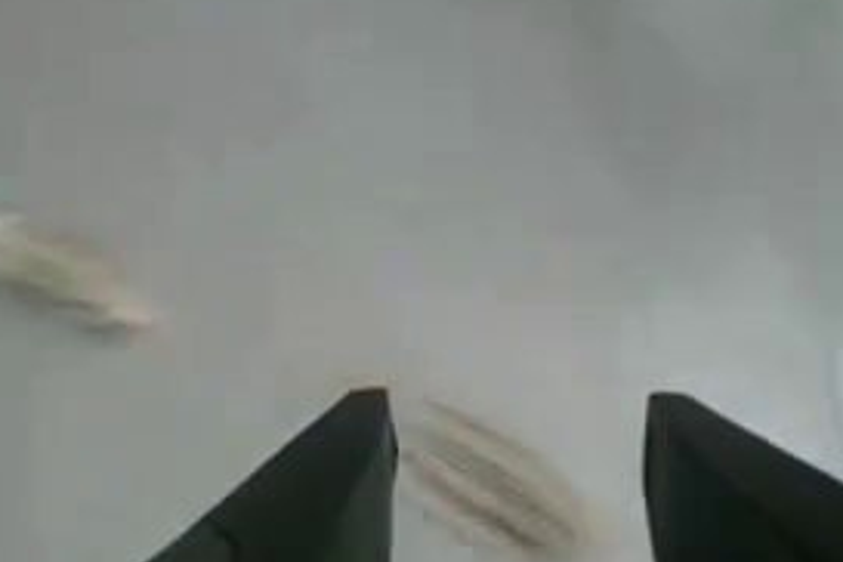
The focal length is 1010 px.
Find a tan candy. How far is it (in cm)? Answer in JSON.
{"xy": [495, 477], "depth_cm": 30.1}
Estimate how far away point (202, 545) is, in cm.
7.1
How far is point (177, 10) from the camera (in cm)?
40.9
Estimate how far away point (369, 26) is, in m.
0.381
